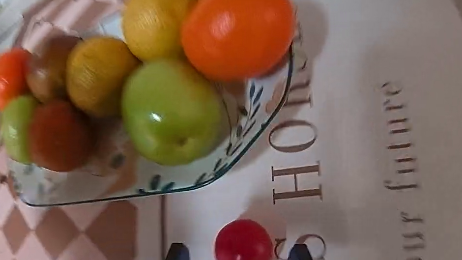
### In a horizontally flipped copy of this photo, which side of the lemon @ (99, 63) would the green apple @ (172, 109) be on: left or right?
left

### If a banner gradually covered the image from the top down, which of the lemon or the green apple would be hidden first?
the lemon

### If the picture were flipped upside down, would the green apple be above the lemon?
yes

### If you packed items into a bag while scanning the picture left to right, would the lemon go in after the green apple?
no

